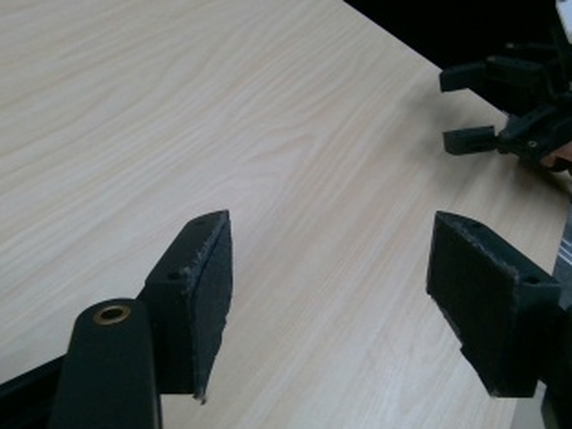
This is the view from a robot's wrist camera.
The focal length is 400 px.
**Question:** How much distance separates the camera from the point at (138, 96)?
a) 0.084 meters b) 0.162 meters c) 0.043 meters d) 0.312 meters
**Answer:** d)

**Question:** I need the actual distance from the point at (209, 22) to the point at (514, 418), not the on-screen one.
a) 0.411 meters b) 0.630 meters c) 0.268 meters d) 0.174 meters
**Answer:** a)

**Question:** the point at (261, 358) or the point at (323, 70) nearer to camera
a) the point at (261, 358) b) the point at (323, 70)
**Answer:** a)

